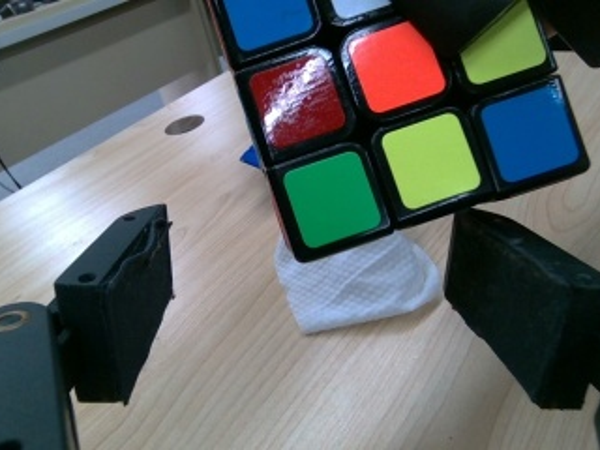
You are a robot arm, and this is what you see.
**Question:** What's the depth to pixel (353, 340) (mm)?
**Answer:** 211 mm

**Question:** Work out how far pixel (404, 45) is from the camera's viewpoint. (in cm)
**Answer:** 8 cm

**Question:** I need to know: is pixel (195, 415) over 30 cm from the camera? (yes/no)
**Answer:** No

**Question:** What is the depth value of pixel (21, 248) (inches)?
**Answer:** 13 in

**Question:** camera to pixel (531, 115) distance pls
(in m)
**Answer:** 0.08 m

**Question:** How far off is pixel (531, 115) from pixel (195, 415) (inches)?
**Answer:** 7 in

